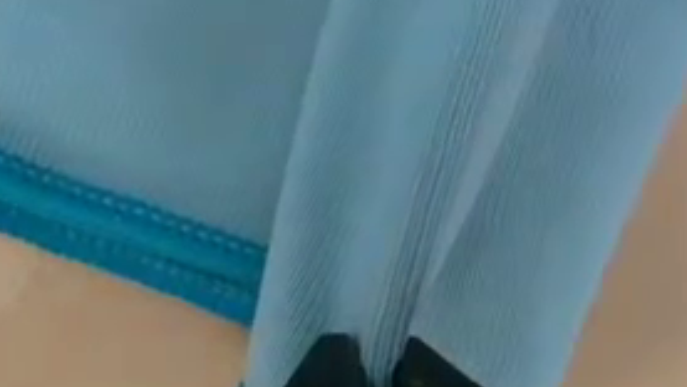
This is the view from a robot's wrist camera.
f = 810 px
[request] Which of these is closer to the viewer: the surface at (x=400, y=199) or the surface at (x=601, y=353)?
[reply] surface at (x=400, y=199)
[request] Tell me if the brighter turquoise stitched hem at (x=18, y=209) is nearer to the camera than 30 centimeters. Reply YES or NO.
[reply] YES
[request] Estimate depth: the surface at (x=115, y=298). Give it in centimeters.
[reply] 13
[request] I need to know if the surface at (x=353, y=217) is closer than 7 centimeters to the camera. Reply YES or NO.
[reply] NO
